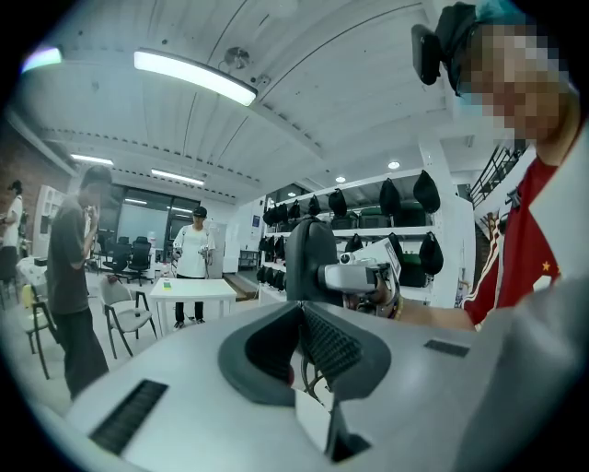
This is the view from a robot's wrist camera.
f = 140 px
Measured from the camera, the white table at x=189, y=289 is 1117 millimeters away.
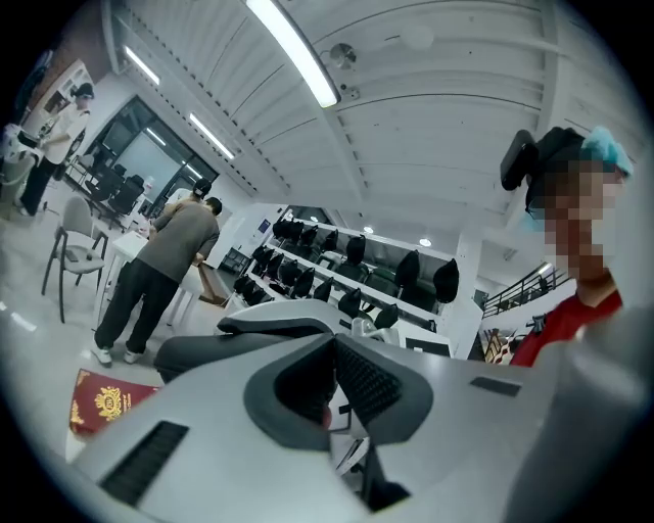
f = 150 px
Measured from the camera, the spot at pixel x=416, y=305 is 1024 millimeters away.
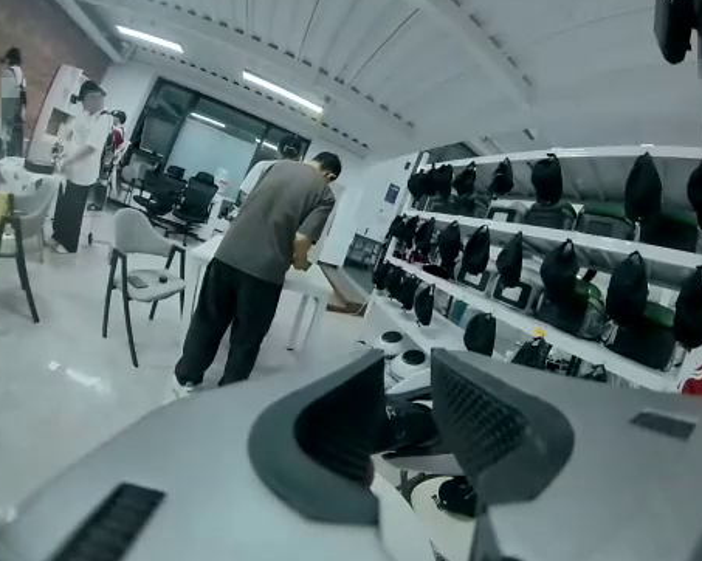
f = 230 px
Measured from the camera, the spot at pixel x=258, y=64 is 2481 millimeters away.
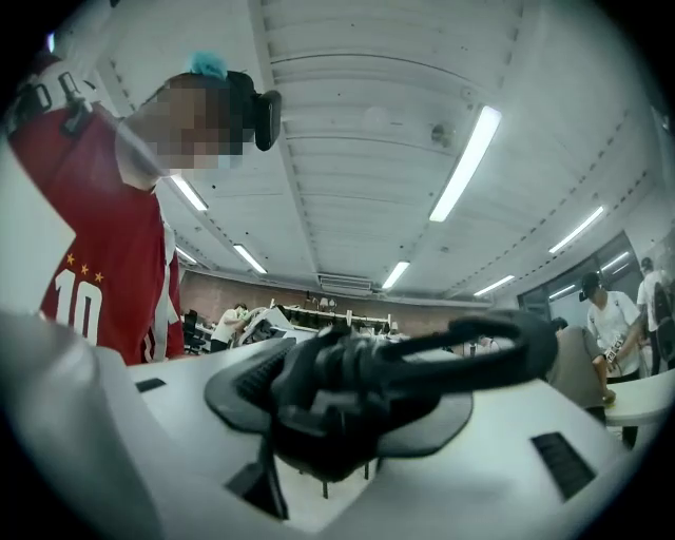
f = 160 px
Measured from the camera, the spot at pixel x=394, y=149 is 1300 millimeters away.
